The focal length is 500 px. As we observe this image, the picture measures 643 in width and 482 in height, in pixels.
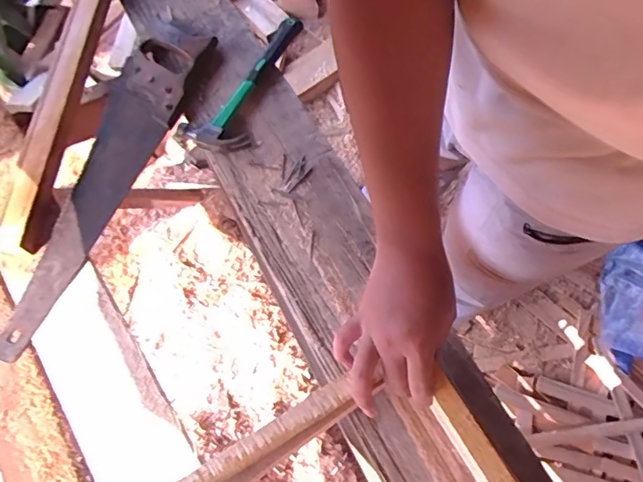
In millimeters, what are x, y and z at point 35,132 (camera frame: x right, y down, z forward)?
(-372, -142, 670)

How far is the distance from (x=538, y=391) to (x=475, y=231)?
0.69m

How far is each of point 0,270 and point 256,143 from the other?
0.35 m

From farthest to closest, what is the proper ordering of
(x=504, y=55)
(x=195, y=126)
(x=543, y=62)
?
(x=195, y=126) > (x=504, y=55) > (x=543, y=62)

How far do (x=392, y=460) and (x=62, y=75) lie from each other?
0.67m

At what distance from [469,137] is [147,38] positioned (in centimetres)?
52.2

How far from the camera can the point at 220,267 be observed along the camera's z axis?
3.828 ft

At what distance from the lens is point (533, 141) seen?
1.555 ft

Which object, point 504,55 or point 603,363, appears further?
point 603,363

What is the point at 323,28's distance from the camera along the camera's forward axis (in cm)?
155.2

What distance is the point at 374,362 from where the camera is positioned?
0.47 metres

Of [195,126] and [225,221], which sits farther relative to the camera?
[225,221]

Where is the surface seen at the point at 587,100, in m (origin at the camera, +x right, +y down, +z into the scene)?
(0.149, -0.079, 0.275)

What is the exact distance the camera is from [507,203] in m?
0.54

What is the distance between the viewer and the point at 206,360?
3.463ft

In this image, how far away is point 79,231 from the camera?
645 millimetres

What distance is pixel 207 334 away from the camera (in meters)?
1.09

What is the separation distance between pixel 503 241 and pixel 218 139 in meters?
0.39

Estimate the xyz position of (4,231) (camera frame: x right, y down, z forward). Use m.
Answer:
(-0.381, -0.012, 0.621)

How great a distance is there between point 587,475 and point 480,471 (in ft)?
2.61

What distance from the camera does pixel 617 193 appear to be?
0.44m

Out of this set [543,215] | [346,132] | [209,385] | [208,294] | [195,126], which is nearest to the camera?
[543,215]

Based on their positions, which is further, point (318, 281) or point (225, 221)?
point (225, 221)
